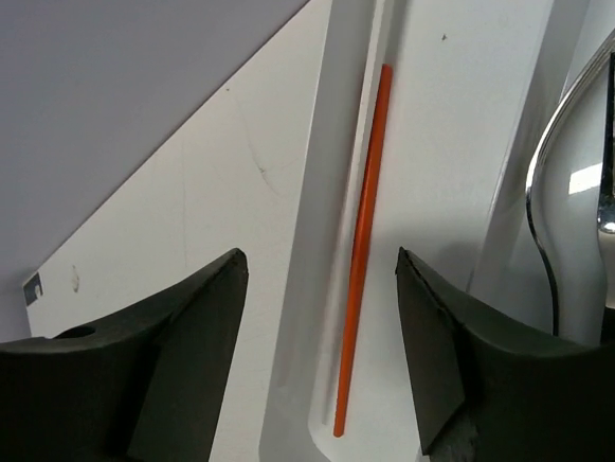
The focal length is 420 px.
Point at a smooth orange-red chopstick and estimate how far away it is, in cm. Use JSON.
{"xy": [367, 197], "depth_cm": 19.2}
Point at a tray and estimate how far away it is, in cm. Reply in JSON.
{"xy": [488, 42], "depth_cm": 15.3}
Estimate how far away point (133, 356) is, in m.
0.068
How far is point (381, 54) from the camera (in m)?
0.182
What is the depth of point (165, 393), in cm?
8.2
